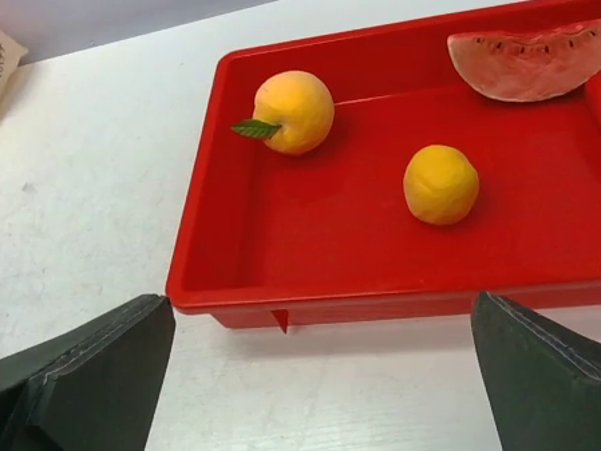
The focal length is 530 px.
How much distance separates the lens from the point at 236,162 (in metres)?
0.503

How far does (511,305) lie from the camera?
124 mm

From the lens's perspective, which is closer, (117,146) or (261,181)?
(261,181)

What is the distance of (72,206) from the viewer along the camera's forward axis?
1.919 feet

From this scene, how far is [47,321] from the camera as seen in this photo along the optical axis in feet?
1.648

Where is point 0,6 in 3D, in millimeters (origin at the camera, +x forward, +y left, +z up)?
(755, 421, 309)

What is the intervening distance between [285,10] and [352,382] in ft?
1.693

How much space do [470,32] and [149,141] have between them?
0.367 metres

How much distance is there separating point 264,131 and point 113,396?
1.315ft

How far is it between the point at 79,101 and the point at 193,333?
410 millimetres

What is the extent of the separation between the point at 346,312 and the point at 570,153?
248 mm

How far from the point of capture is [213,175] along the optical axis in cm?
46.1

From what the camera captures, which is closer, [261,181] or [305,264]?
[305,264]

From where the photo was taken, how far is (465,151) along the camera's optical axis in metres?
0.486

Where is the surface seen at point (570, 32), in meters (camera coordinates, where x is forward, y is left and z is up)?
(0.455, -0.240, 0.171)

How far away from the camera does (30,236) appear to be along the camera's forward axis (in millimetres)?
576

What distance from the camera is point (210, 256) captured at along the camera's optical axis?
1.419 feet

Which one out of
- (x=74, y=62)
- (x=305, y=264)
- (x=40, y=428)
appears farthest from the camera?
(x=74, y=62)

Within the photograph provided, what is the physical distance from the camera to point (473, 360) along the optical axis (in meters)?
0.378

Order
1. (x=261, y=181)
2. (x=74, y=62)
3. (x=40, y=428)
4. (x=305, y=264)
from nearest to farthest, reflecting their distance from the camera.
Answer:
(x=40, y=428) < (x=305, y=264) < (x=261, y=181) < (x=74, y=62)

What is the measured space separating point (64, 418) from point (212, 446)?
0.331 meters

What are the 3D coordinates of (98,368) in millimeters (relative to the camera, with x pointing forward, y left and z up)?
(104, 40, -28)

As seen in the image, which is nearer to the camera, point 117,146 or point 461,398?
point 461,398
